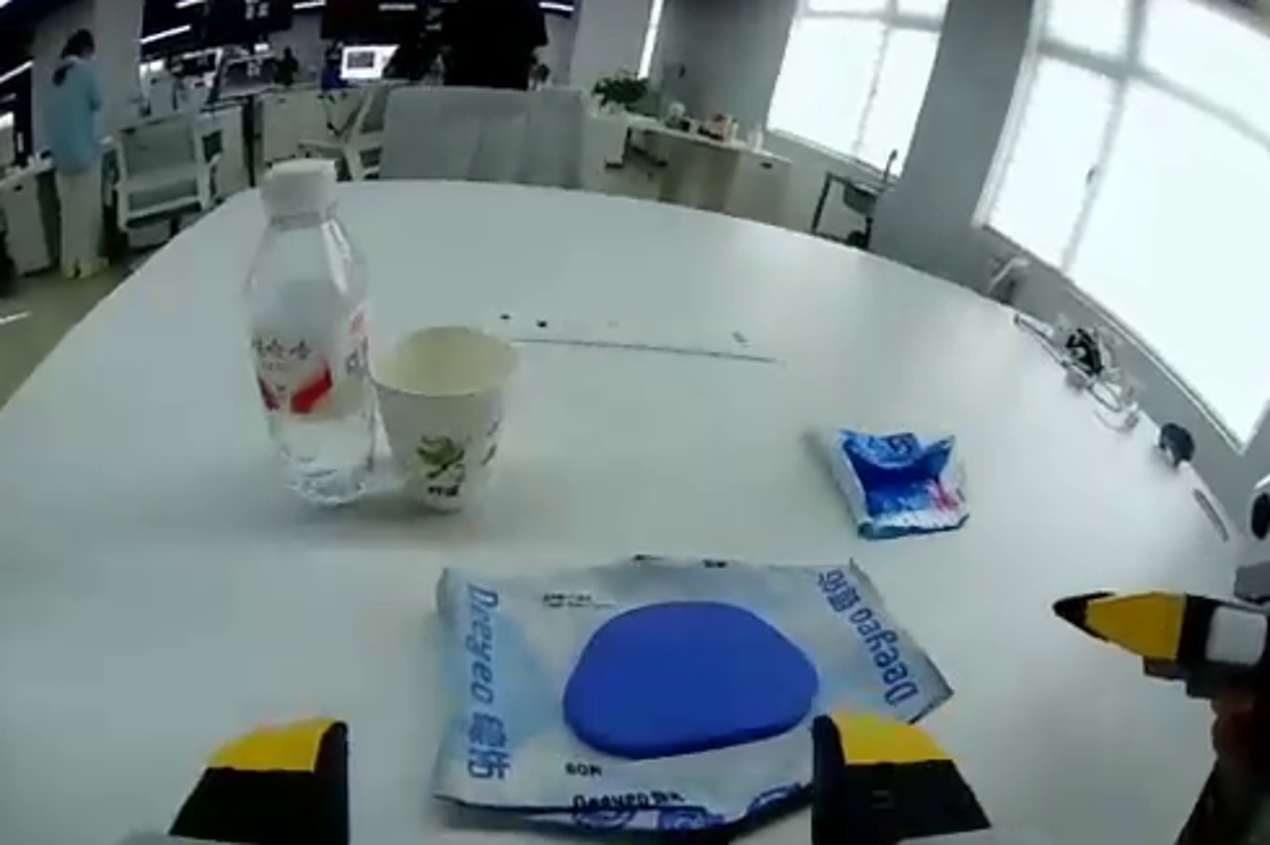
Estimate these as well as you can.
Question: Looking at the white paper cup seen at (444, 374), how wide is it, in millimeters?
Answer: About 58 millimeters, judging by the image.

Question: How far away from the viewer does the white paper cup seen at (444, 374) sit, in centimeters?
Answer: Depth: 28.0 centimeters.

